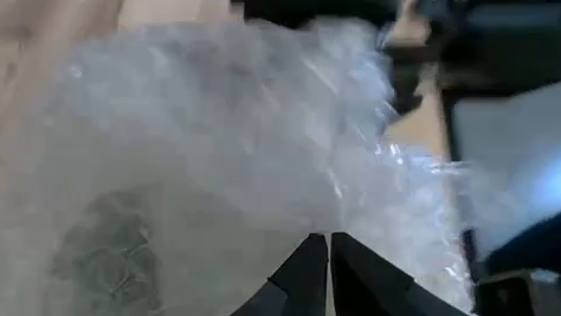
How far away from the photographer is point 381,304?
6.3 centimetres

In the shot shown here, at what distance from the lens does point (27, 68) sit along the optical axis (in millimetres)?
239

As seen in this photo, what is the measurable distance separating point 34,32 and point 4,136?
7.8cm

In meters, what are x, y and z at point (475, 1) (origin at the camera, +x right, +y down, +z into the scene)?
(0.272, -0.217, 0.542)

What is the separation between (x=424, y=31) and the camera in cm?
41.8

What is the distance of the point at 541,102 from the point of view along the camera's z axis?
6.177 feet

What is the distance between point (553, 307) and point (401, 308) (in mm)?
239

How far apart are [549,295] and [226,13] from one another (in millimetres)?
315

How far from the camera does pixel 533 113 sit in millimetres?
1801

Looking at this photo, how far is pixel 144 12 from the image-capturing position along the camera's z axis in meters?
0.295

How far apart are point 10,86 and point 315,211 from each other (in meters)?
0.208

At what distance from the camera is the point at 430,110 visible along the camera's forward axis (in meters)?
0.366

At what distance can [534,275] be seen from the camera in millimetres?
239

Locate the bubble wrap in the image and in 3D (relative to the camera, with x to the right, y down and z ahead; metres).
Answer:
[315, 220], at (0.012, 0.021, 0.127)

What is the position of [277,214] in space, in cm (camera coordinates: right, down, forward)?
(-0.1, 1.9, 13.0)
